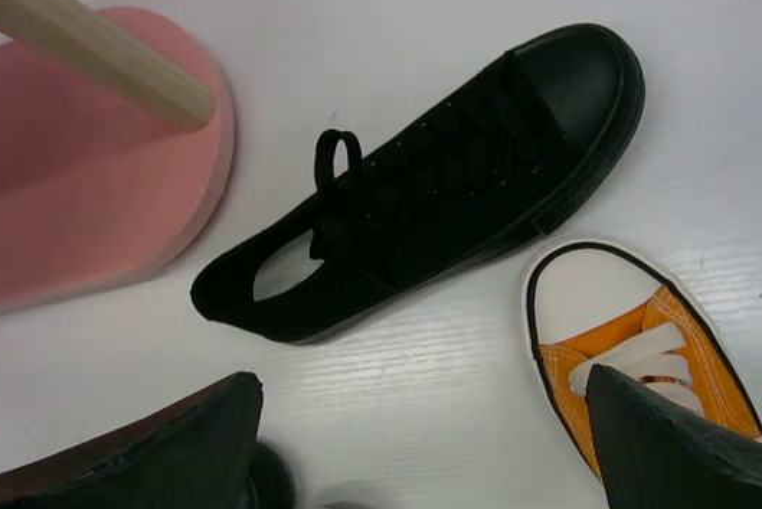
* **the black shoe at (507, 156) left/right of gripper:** right
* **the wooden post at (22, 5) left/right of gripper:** left
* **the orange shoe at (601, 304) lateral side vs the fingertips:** right
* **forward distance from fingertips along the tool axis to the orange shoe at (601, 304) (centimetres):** 8.8
